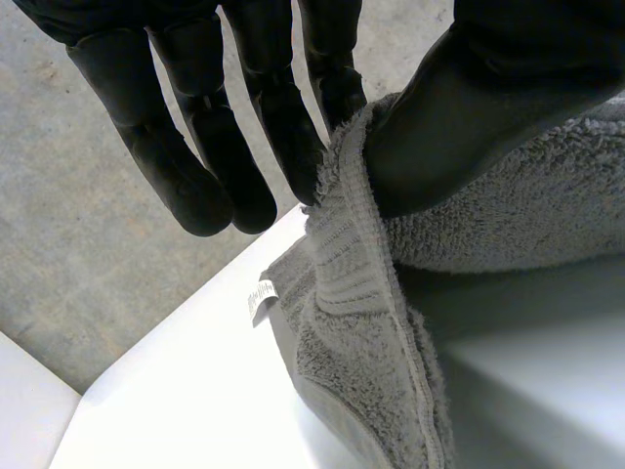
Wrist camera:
Please compute the straight-line distance between pixel (73, 175) and pixel (66, 151).
Options: 0.07 meters | 0.13 meters | 0.04 meters
Answer: 0.04 meters
I'm checking: pixel (268, 245) further than 0.32 meters from the camera?
Options: Yes | No
Answer: Yes
Depth estimate for pixel (28, 137), please.
Options: 0.27 meters | 0.58 meters | 0.13 meters
Answer: 0.58 meters
Is it more than 0.3 meters from the camera to pixel (37, 119)?
Options: Yes | No
Answer: Yes
How far off is pixel (1, 180) from whoever took this picture?
Options: 1.19 meters | 0.57 meters
Answer: 0.57 meters
Tell me the distance from the camera to pixel (66, 151).
Options: 0.59 meters | 1.03 meters | 0.34 meters
Answer: 0.59 meters
